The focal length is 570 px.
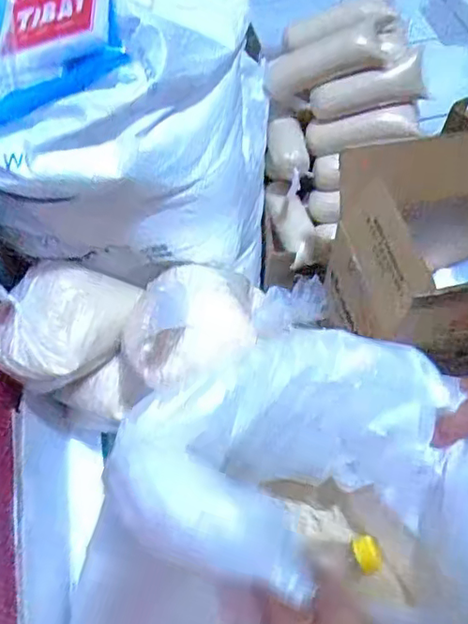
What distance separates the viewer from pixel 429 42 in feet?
3.455

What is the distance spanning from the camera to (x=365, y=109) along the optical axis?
69.0 centimetres

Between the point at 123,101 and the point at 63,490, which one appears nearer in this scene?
the point at 123,101

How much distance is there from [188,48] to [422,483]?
1.380 feet

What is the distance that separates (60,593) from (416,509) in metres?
0.353

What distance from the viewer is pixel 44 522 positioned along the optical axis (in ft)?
2.056

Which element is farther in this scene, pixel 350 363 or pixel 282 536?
pixel 350 363

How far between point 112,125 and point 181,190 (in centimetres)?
8.7

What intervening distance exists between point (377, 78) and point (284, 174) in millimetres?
156

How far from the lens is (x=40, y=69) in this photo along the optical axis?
40.7 centimetres

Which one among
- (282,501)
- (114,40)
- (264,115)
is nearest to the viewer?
(114,40)

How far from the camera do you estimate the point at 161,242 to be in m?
0.528

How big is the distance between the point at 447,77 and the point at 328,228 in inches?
23.32

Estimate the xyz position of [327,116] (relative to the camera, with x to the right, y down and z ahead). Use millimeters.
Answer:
(117, -244, 700)

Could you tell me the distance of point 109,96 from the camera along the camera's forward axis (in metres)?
0.400

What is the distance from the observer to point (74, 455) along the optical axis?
0.703 metres

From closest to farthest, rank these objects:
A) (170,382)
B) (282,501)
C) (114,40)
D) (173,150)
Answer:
(114,40)
(173,150)
(170,382)
(282,501)

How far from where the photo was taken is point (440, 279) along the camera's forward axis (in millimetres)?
733

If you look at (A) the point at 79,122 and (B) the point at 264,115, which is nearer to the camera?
(A) the point at 79,122

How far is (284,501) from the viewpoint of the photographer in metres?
0.619

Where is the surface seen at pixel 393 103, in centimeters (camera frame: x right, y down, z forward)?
(19.5, -25.5, 68.7)

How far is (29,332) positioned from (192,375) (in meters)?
0.153

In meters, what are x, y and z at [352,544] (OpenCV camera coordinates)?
(0.111, 0.219, 0.570)
